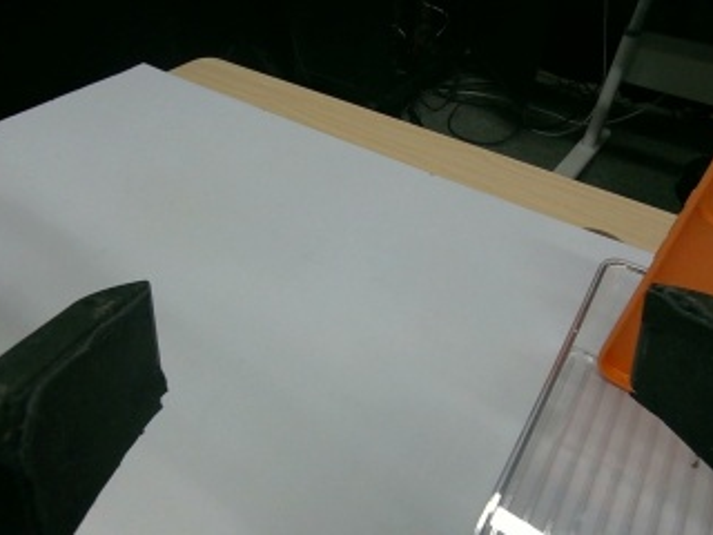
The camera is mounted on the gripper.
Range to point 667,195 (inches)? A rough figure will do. The depth is 57 in.
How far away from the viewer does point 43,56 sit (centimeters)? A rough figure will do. About 106 cm.
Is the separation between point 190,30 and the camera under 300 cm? yes
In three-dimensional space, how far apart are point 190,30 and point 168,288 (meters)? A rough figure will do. approx 1.41 m
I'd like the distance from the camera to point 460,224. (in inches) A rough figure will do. It's about 15 in away.
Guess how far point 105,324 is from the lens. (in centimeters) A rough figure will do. The depth is 7 cm.
